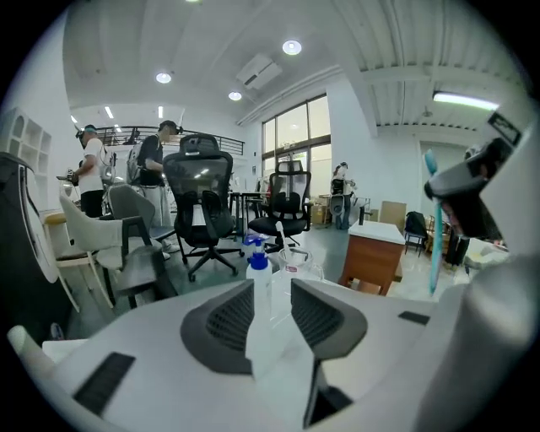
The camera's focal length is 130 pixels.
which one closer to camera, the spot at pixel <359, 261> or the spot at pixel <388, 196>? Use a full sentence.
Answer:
In the comparison between the spot at pixel <359, 261> and the spot at pixel <388, 196>, the closer to the camera is the spot at pixel <359, 261>.
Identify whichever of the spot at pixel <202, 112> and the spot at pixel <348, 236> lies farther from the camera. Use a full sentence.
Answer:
Depth comparison of the spot at pixel <202, 112> and the spot at pixel <348, 236>: the farther is the spot at pixel <202, 112>.
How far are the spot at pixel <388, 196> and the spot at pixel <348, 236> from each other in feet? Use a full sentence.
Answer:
The straight-line distance between the spot at pixel <388, 196> and the spot at pixel <348, 236> is 5.4 feet.
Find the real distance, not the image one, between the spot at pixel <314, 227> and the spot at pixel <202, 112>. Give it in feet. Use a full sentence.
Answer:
Going straight from the spot at pixel <314, 227> to the spot at pixel <202, 112> covers 22.2 feet.
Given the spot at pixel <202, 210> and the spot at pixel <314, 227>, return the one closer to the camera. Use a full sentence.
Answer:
Looking at the spot at pixel <202, 210> and the spot at pixel <314, 227>, what sits nearer the lens is the spot at pixel <202, 210>.
